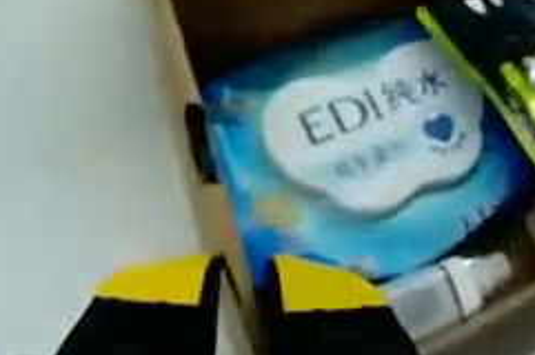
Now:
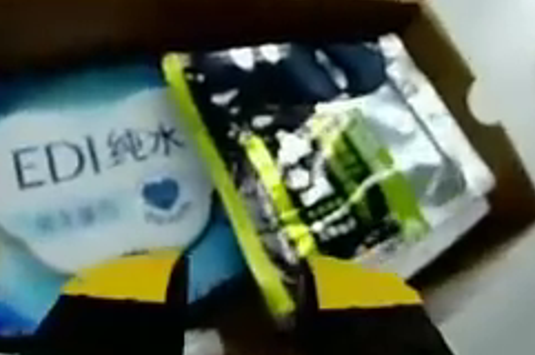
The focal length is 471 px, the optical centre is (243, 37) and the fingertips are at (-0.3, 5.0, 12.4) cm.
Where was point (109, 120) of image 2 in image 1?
[378, 74]
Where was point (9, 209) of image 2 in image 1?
[305, 164]
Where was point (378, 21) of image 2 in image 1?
out of view
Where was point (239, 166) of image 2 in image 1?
[503, 89]
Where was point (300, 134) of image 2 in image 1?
out of view
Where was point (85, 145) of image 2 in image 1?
[364, 97]
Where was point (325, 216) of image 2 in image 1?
out of view
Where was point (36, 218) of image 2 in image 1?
[333, 167]
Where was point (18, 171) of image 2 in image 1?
[307, 130]
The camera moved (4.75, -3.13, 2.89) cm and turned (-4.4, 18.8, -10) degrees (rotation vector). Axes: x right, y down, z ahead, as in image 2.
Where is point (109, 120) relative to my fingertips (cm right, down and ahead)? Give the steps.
In image 1: (378, 74)
Lens distortion: too large to triangulate
Depth ≈ 19.8 cm
Right of the camera ≈ -5.9 cm
Down from the camera ≈ 3.6 cm
Offset = (right, down, depth) - fingertips = (-5.9, 3.6, 19.8) - (-0.3, 5.0, 12.4) = (-5.6, -1.4, 7.4) cm
If I closed now, would that point be between the fingertips? no
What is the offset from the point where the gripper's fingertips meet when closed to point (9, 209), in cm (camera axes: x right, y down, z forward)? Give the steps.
In image 1: (305, 164)
Lens distortion: too large to triangulate
Depth ≈ 16.2 cm
Right of the camera ≈ -9.3 cm
Down from the camera ≈ 6.8 cm
Offset = (right, down, depth) - fingertips = (-9.3, 6.8, 16.2) - (-0.3, 5.0, 12.4) = (-9.0, 1.8, 3.8) cm
If I closed now, would that point be between the fingertips? no
